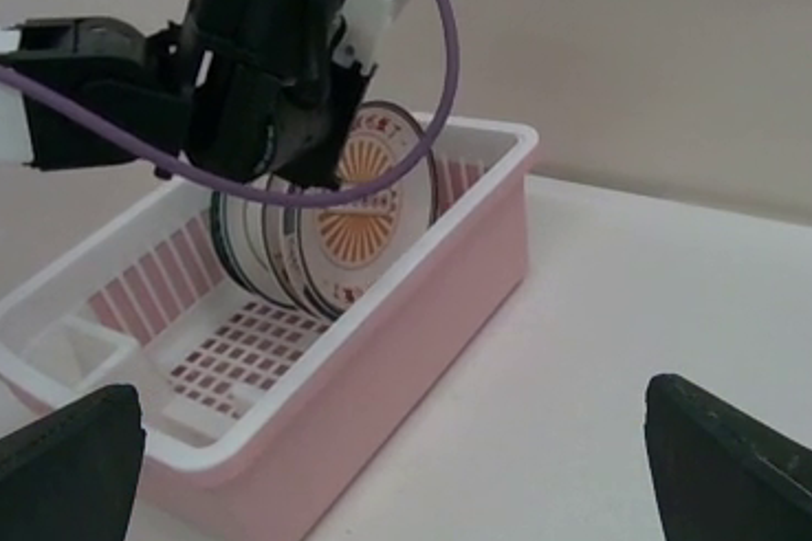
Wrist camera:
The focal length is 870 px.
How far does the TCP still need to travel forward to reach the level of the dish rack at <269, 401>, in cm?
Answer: Estimated 21.3 cm.
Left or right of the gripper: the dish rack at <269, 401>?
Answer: Left, that's it.
